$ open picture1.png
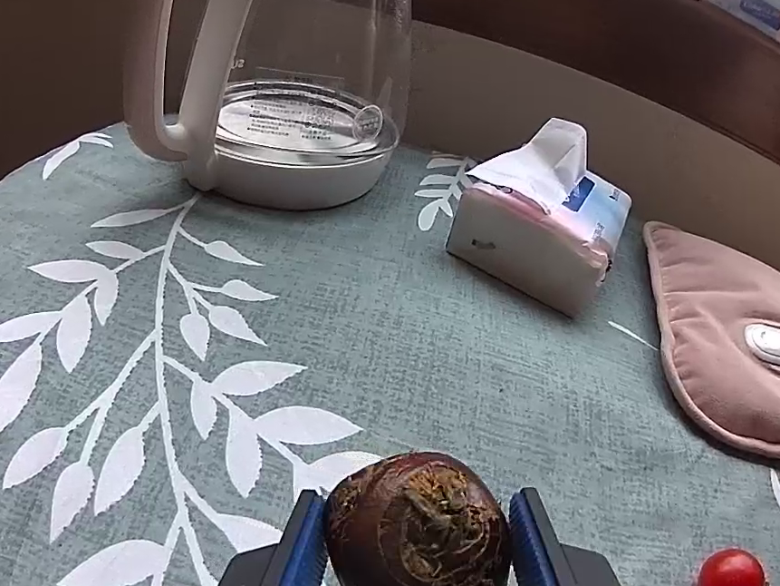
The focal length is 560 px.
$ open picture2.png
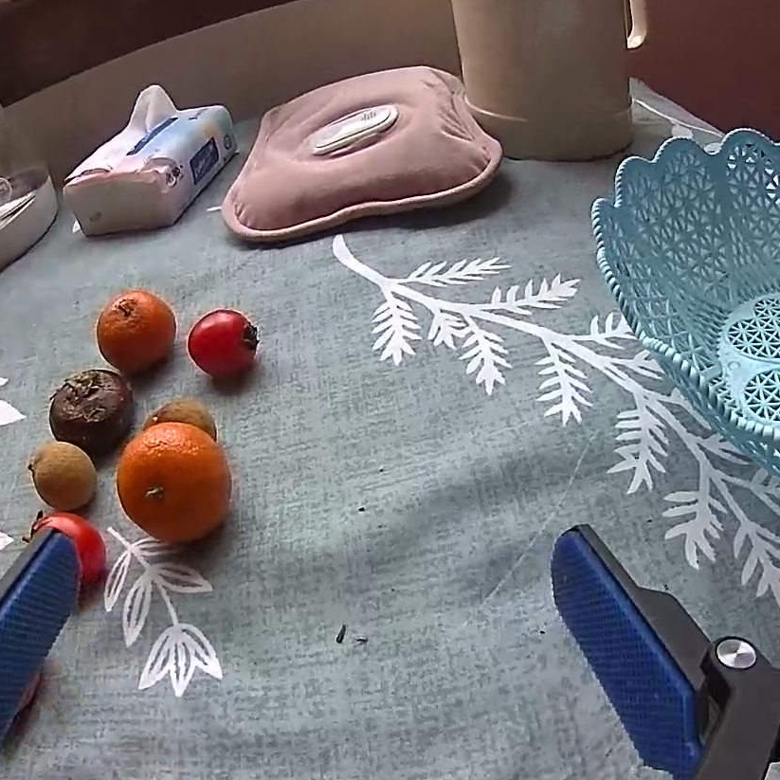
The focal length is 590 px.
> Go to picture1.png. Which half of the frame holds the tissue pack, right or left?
right
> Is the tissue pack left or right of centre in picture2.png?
left
